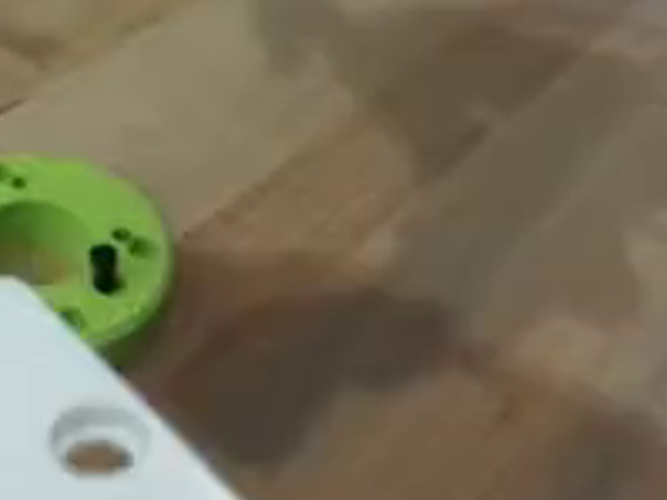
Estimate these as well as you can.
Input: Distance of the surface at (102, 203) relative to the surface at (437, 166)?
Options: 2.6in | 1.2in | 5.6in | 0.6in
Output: 5.6in
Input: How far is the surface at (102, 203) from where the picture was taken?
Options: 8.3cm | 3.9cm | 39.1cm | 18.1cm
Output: 39.1cm
